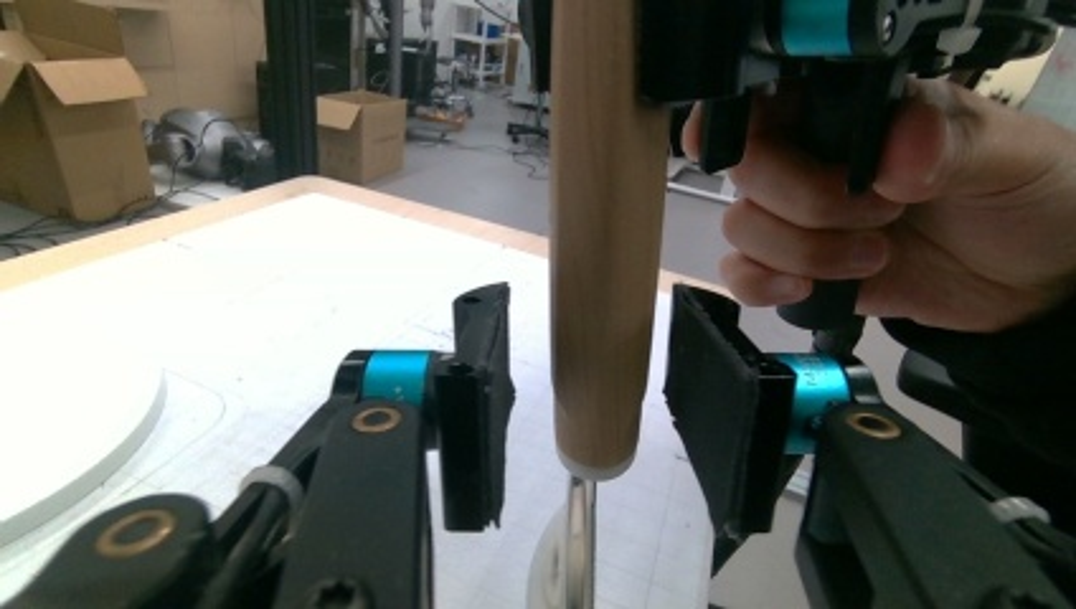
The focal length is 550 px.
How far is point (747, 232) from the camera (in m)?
0.18
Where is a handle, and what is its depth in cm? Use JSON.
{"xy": [610, 130], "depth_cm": 8.8}
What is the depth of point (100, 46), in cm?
185.1
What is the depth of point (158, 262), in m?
0.46
